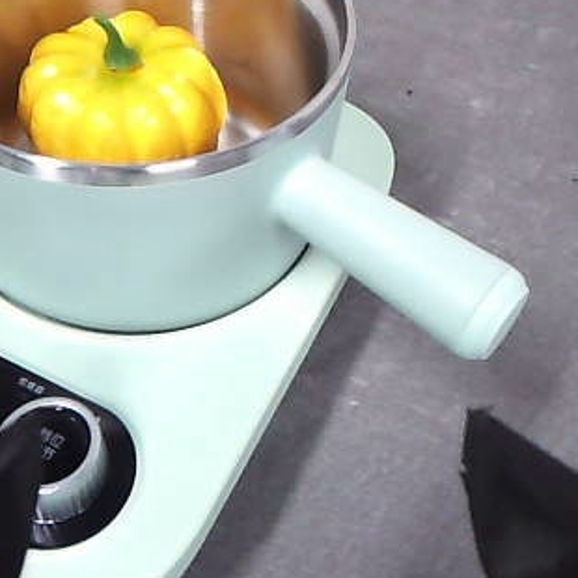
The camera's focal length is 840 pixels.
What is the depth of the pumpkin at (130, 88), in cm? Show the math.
Actual span ≈ 7.9 cm
Edges: (17, 106), (218, 74)
Apparent span = sqrt((218 - 17)^2 + (106 - 74)^2) = 204 px
Distance from the camera = focal length * actual span / apparent span = 840 * 7.9 / 204 = 32.5 cm
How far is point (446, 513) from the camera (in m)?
0.33
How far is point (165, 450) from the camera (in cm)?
27.9
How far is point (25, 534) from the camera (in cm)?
11.5
